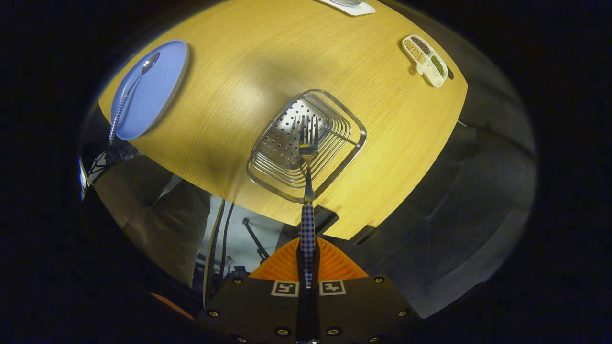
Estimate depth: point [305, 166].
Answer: 9.7 inches
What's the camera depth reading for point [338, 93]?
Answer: 7.8 inches
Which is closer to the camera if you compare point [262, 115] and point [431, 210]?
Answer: point [262, 115]
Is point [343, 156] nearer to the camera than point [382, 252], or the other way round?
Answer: point [343, 156]
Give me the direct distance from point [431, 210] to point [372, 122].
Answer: 13.9 inches
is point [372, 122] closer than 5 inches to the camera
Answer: nope
